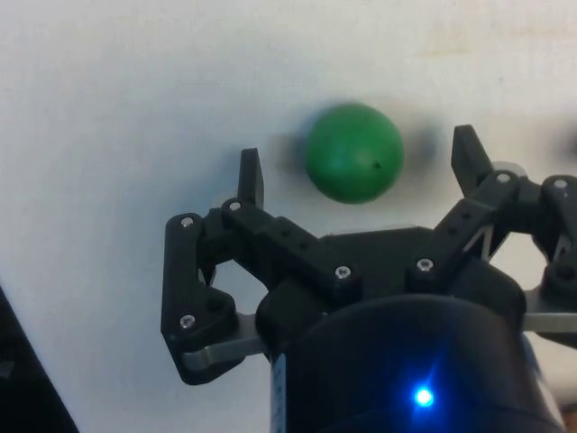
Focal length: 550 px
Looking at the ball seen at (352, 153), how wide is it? Approximately 4.3 cm.
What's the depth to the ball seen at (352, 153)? Approximately 22.5 cm.
